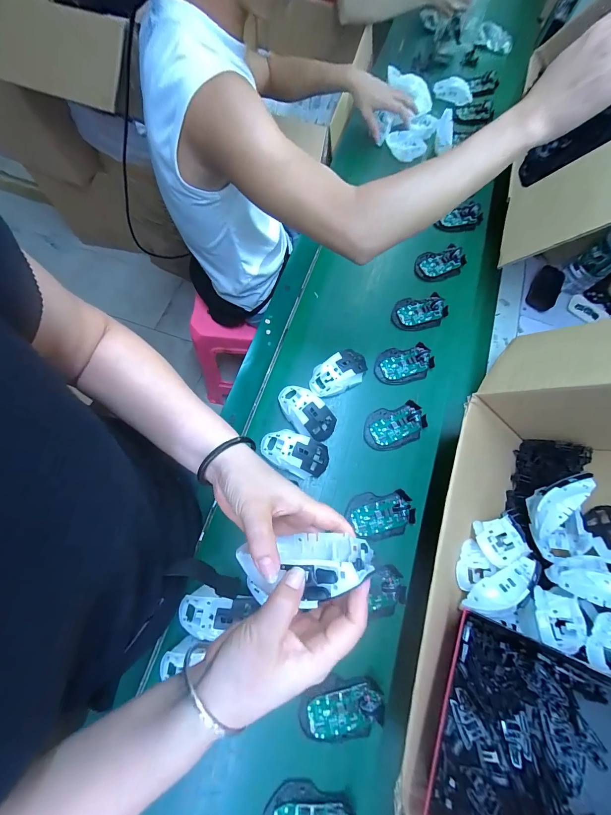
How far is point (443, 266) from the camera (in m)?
0.663
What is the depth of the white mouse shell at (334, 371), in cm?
57.7
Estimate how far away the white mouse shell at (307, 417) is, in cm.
55.1
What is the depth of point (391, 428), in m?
0.552
